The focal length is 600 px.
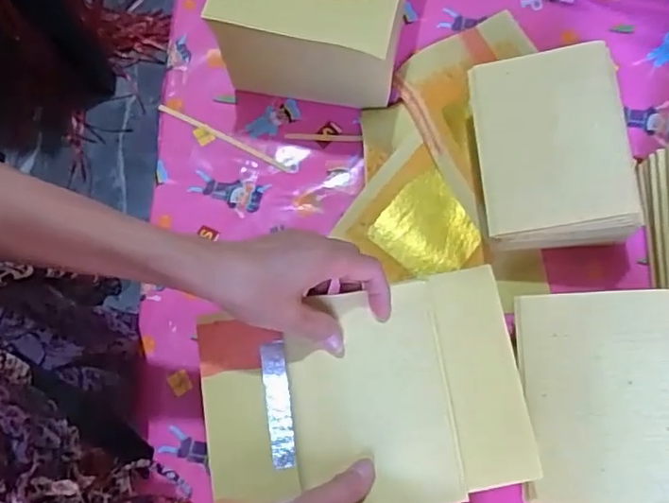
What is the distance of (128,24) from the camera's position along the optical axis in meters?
1.523

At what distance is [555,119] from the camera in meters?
0.510

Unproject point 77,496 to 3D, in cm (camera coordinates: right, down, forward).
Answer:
(-14.3, 13.6, 33.4)

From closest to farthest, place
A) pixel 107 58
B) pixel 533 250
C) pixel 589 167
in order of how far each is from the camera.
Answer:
pixel 589 167
pixel 533 250
pixel 107 58

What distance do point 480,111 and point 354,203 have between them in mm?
145

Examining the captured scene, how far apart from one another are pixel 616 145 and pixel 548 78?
0.084 m

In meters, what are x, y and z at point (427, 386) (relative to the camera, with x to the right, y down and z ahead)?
(0.068, 0.099, 0.441)

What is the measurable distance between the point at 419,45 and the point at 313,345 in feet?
1.197

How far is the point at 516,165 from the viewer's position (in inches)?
20.54

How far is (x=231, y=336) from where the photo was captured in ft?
1.535

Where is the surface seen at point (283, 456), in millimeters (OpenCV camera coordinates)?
(-38, 150, 440)

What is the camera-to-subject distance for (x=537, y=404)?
470mm

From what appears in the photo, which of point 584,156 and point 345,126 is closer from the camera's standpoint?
point 584,156

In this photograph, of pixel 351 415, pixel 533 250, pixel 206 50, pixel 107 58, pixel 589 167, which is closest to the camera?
pixel 351 415

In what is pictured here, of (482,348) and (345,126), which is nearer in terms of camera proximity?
(482,348)

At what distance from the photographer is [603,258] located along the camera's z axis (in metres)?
0.568

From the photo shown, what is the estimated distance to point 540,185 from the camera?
1.674 ft

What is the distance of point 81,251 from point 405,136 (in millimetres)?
339

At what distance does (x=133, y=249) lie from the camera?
1.203 feet

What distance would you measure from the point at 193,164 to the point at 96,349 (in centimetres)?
22.7

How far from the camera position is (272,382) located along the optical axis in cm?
44.9

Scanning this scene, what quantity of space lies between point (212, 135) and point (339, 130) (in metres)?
0.131

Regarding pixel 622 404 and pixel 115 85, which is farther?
pixel 115 85
